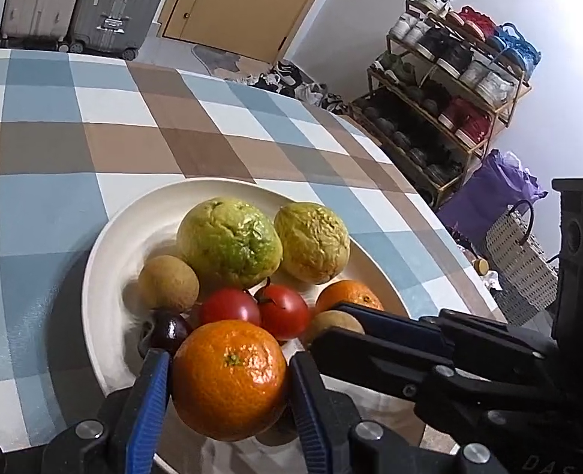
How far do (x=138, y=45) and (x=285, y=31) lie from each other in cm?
139.0

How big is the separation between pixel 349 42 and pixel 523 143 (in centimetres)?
135.6

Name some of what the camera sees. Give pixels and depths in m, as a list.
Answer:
- cream plate (119, 248): 0.162 m
- tangerine (228, 378): 0.104 m

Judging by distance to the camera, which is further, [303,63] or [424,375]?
[303,63]

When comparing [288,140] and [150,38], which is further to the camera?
[150,38]

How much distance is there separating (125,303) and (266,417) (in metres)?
0.089

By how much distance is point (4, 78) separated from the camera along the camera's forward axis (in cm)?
23.2

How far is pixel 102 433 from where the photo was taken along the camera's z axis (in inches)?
2.58

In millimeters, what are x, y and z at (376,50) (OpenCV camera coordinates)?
(592, -1201, 2139)

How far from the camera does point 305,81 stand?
235.3 cm

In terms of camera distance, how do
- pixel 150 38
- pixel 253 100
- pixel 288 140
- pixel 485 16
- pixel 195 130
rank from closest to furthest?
1. pixel 195 130
2. pixel 288 140
3. pixel 253 100
4. pixel 485 16
5. pixel 150 38

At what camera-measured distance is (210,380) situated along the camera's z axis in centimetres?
10.3

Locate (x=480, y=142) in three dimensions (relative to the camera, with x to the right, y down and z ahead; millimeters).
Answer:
(883, -439, 1503)

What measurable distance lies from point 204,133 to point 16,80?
18.7 cm

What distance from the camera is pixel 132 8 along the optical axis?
1286 millimetres

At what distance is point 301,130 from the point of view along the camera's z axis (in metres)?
0.451

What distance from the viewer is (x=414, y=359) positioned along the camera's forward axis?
0.406ft

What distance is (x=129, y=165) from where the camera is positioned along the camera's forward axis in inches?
9.40
